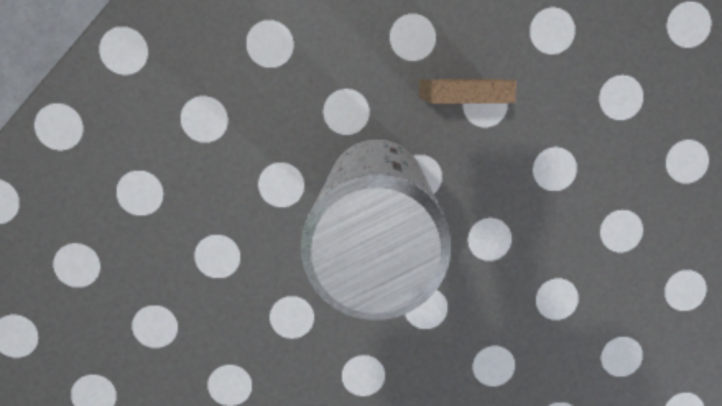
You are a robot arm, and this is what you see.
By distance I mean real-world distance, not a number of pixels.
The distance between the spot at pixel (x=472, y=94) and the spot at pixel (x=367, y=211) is 8.1 cm.
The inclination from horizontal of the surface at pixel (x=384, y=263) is 0°.
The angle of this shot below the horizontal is 79°.
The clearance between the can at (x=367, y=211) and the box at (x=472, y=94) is 2.8 cm.
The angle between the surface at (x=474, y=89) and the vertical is 88°.
